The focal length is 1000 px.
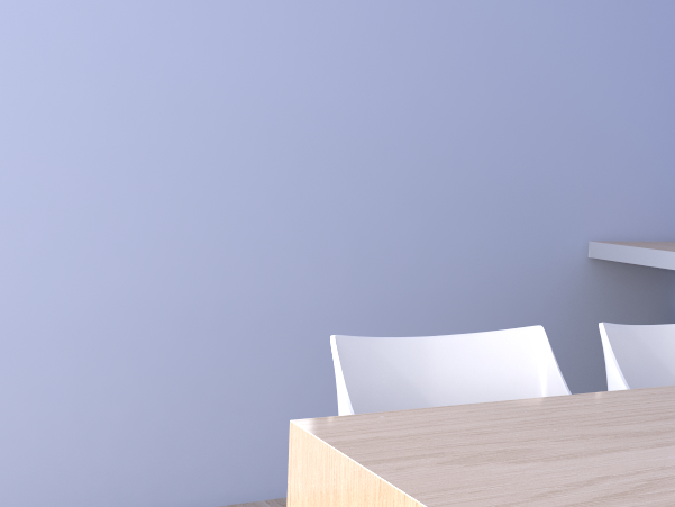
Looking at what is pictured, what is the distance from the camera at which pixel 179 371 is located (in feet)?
10.2

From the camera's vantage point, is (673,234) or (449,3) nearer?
(449,3)

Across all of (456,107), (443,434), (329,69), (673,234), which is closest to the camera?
(443,434)

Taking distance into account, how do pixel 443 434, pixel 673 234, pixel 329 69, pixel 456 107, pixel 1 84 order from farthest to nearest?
1. pixel 673 234
2. pixel 456 107
3. pixel 329 69
4. pixel 1 84
5. pixel 443 434

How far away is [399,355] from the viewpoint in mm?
1792

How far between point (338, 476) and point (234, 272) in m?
1.94

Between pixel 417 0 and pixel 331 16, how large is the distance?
32 centimetres

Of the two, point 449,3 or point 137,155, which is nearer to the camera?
point 137,155

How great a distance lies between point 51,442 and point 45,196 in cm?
71

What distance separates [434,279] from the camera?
3.46 m

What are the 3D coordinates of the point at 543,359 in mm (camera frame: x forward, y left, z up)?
(1848, -385, -198)

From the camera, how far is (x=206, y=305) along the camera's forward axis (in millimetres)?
3128

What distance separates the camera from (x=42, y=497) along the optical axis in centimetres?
298

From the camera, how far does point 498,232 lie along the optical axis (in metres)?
3.55

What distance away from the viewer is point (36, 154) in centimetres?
289

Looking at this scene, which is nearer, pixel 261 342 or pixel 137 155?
pixel 137 155

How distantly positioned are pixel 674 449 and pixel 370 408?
23.1 inches

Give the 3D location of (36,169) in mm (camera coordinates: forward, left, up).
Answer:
(2891, 844, 239)

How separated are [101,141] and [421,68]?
1.09 meters

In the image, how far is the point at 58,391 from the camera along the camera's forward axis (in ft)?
9.76

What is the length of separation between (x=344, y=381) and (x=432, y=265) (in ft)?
6.03

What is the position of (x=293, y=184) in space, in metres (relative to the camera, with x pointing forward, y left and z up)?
(3.21, 0.14, 0.22)

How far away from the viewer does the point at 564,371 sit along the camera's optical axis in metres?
3.72
